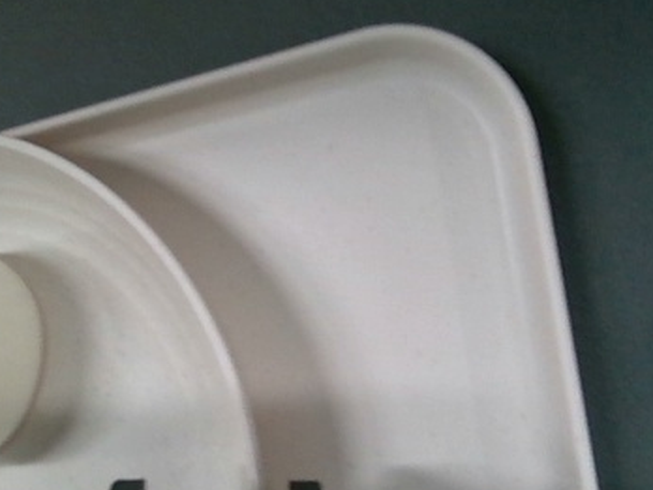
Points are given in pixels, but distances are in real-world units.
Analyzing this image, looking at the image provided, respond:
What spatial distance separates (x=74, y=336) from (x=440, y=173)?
0.364 feet

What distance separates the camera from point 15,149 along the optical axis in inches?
7.43

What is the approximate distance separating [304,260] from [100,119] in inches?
2.84

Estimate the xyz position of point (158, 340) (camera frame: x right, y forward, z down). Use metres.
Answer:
(-0.046, 0.195, 0.026)

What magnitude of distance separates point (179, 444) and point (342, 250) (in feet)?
0.226

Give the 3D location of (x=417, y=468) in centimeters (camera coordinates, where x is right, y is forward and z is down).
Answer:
(2.2, 17.9, 5.5)

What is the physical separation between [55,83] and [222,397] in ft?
0.356

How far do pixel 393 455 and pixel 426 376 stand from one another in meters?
0.022

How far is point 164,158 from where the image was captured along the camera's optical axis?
0.665 feet

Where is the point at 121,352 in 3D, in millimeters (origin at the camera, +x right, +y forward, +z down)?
(-58, 199, 30)

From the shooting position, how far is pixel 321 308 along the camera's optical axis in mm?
188

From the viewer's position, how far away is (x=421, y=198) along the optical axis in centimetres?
18.2

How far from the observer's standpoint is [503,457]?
0.174 metres

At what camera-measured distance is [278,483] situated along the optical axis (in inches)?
7.39

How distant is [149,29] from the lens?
20.9cm

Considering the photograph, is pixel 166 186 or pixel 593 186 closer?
pixel 593 186

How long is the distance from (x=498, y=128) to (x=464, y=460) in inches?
3.12

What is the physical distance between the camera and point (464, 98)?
0.179 m

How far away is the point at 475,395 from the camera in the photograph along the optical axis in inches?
6.94

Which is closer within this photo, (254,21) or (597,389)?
(597,389)

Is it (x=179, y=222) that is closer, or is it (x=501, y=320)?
(x=501, y=320)
